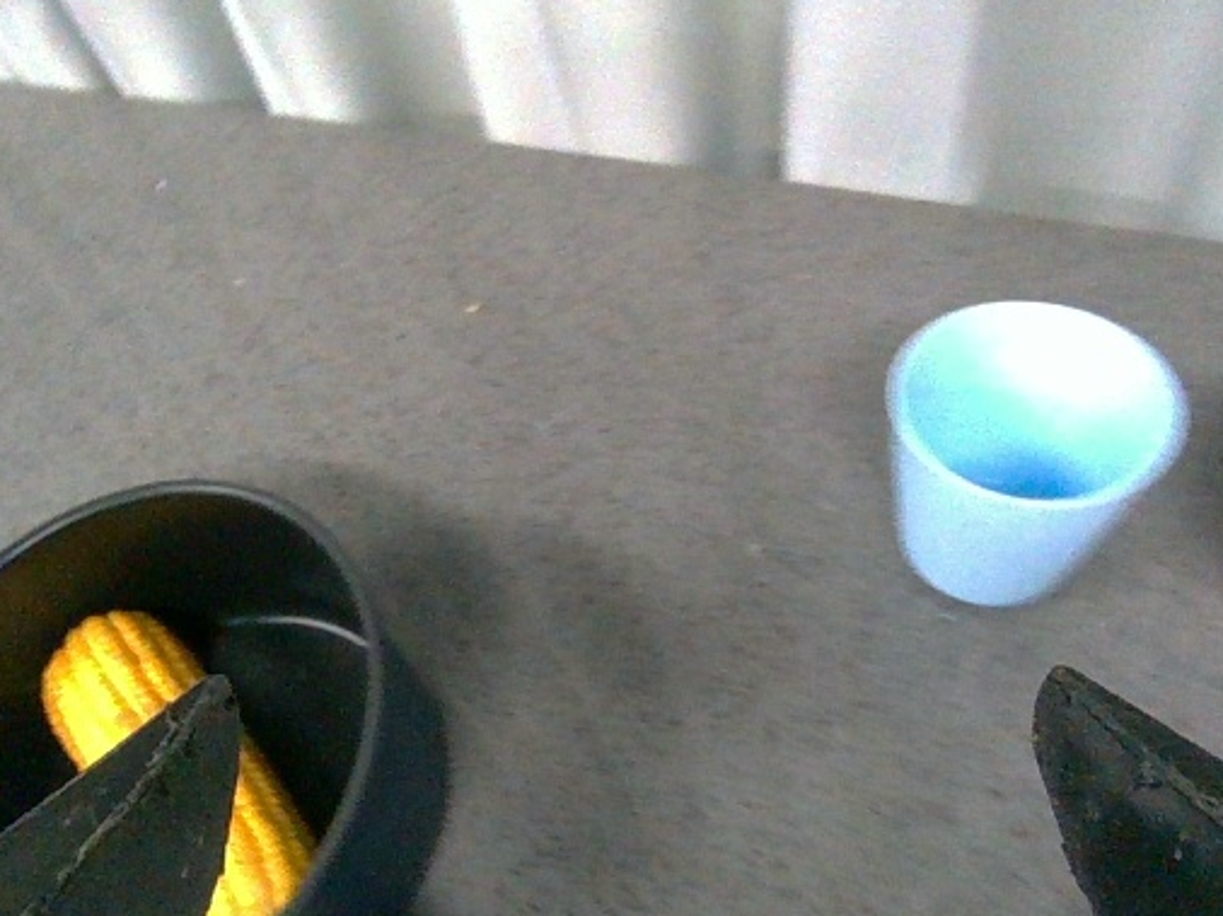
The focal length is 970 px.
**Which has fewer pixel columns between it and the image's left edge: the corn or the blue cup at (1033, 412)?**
The corn.

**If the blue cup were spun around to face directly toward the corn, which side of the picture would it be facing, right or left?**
Left.

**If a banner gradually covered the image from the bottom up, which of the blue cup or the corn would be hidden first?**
The corn.

